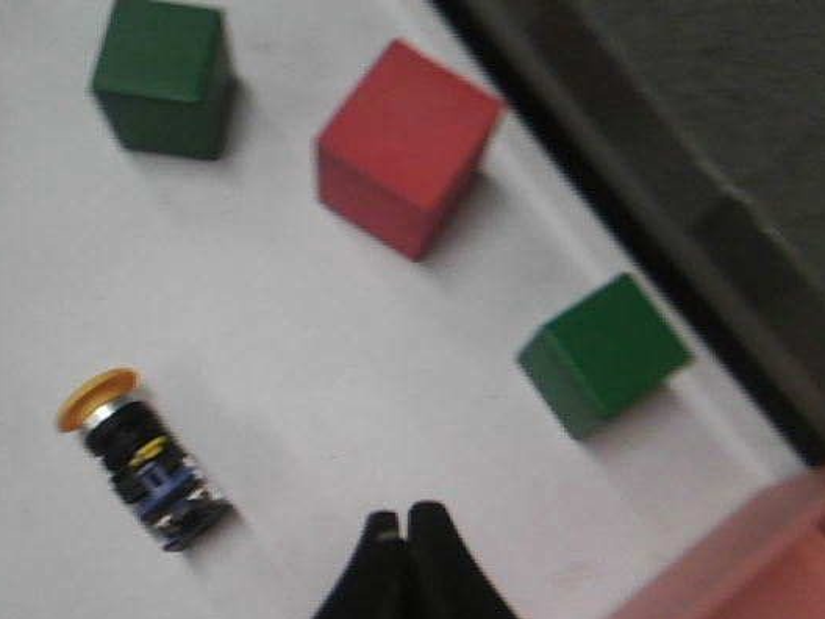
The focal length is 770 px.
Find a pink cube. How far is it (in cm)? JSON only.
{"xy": [402, 147], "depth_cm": 32.6}
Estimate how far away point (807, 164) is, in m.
0.296
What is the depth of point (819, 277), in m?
0.285
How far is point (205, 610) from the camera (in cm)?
33.3
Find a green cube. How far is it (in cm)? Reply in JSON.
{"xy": [611, 347], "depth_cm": 32.2}
